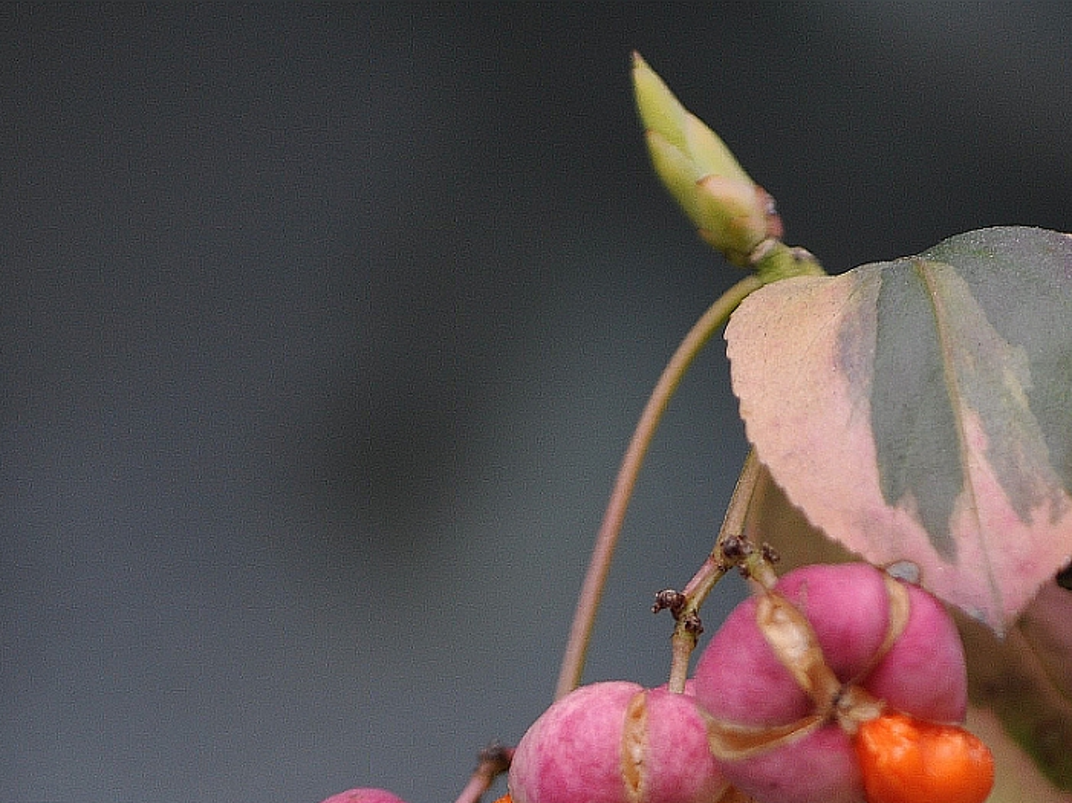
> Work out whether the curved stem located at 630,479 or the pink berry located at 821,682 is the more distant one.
curved stem
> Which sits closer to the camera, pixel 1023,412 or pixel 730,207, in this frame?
pixel 1023,412
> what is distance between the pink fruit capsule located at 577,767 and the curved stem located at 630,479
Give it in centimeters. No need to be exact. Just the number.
3
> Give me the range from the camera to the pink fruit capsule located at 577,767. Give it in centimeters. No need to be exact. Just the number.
10
